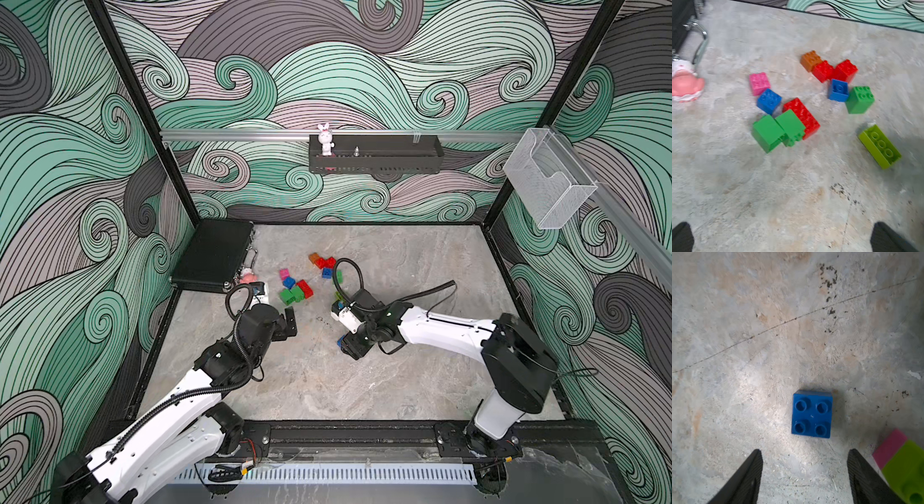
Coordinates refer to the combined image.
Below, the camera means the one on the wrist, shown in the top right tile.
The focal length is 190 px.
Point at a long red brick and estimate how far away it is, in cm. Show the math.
Pixel: (803, 117)
Endpoints: (789, 101), (812, 134)
Apparent size = sqrt((812 - 789)^2 + (134 - 101)^2) = 40 px
Physical size ≈ 6.5 cm
Depth = focal length * physical size / apparent size = 190 * 6.5 / 40 = 30.9 cm
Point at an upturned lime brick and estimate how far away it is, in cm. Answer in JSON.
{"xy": [879, 146], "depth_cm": 31.1}
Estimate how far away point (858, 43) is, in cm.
47.6
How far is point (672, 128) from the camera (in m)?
0.29
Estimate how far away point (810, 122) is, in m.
0.31
